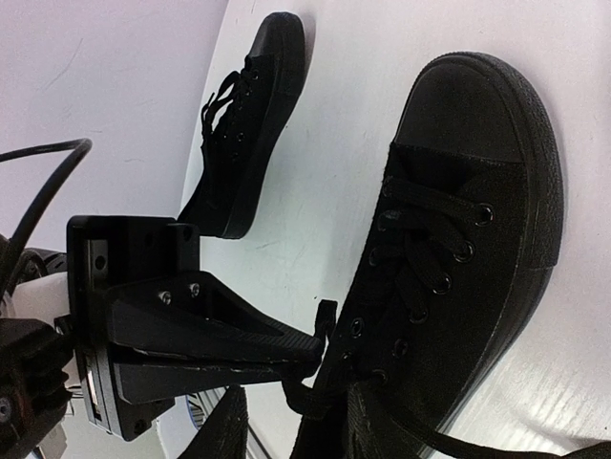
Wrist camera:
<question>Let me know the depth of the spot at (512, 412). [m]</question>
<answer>0.121m from the camera.</answer>
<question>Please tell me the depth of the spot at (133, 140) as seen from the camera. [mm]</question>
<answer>The spot at (133, 140) sits about 547mm away.</answer>
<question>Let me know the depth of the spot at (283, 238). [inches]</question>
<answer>Approximately 11.8in.</answer>
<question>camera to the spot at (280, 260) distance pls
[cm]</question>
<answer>It's roughly 30.4cm from the lens.</answer>
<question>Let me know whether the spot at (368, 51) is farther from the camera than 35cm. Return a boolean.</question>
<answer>False</answer>
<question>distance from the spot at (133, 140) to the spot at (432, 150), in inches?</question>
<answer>I'd say 22.6in.</answer>
